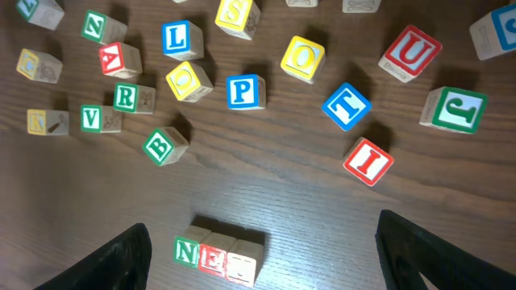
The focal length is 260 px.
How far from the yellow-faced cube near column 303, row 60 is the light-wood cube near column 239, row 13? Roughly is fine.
3 inches
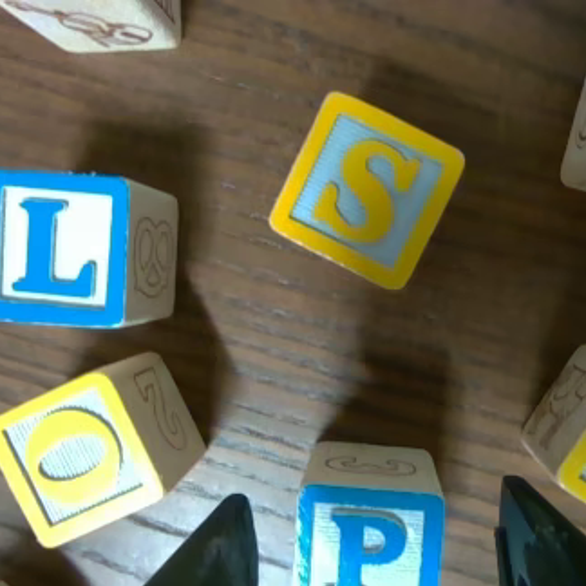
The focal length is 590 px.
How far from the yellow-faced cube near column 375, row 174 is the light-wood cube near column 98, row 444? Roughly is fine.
3 inches
